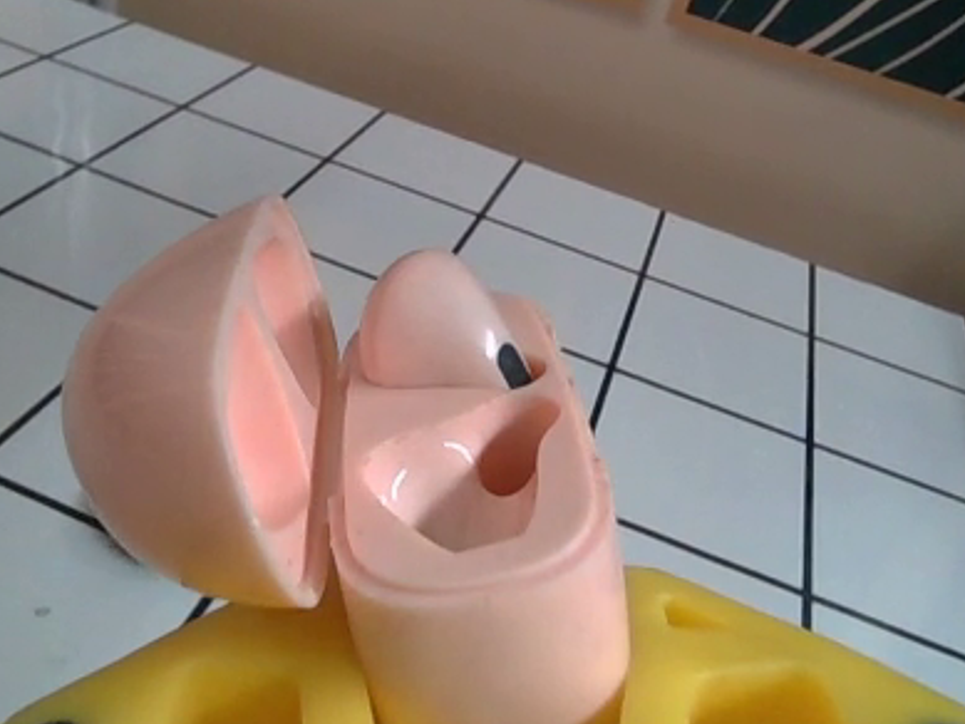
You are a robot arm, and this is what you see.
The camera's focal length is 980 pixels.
What's the grasp width for the lid at (x=197, y=390) (cm)? 2.2
Give me the width of the earbud at (x=435, y=333), please. I need it in cm. 1.2
